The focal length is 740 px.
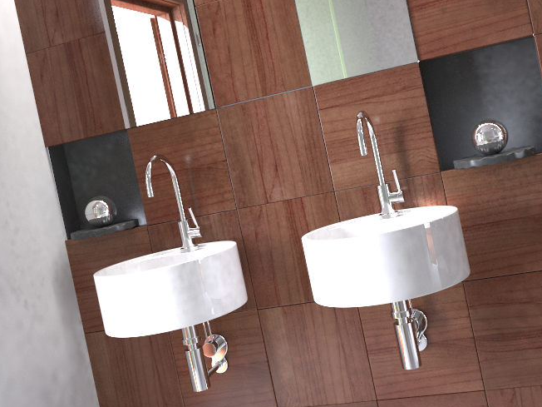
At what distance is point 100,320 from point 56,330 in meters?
0.15

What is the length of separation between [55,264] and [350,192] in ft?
3.27

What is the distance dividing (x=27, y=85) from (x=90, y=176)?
37 centimetres

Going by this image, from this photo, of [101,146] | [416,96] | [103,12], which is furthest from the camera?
[101,146]

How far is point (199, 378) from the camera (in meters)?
2.20

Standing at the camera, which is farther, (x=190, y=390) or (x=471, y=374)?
(x=190, y=390)

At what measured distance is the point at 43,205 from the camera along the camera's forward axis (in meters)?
2.42

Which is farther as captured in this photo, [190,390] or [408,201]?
[190,390]

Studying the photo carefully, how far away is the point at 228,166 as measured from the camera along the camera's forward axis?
7.49ft

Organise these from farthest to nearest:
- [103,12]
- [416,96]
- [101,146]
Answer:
[101,146] > [103,12] > [416,96]

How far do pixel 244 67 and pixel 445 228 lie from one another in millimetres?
813

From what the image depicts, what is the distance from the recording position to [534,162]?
2.00 metres

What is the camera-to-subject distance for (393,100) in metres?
2.09

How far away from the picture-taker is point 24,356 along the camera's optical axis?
223 cm

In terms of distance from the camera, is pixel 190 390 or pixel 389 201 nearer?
pixel 389 201

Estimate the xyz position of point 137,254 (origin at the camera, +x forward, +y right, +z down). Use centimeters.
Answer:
(242, -43, 16)

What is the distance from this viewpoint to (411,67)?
6.77ft

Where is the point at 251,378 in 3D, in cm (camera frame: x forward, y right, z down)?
(235, -6, 54)

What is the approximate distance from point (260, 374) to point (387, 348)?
1.36 ft

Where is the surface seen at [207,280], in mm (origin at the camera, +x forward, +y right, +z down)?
(1989, -169, 203)

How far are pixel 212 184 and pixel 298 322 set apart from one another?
50 centimetres

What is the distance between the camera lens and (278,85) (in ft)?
7.19

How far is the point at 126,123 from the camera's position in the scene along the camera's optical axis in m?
2.36
